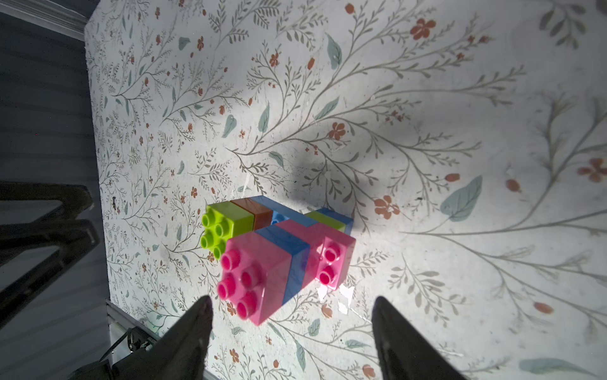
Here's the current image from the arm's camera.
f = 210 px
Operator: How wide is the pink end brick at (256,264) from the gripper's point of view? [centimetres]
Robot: Maybe 3.6 centimetres.
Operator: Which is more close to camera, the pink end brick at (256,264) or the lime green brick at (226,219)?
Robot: Closer: the pink end brick
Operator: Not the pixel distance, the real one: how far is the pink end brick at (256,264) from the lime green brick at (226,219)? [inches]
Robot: Around 2.1 inches, point to point.
